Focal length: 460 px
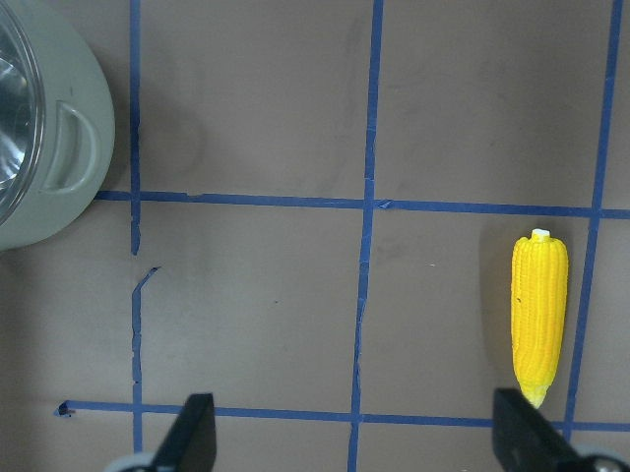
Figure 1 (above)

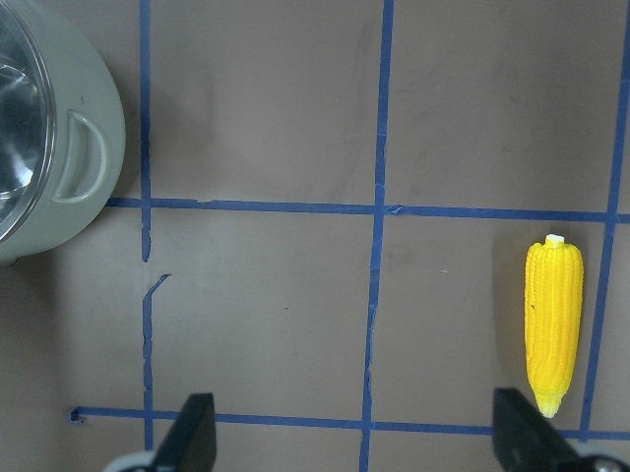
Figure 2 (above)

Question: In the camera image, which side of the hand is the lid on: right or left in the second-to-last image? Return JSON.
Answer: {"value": "left"}

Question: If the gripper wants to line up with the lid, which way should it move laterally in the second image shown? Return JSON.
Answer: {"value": "left"}

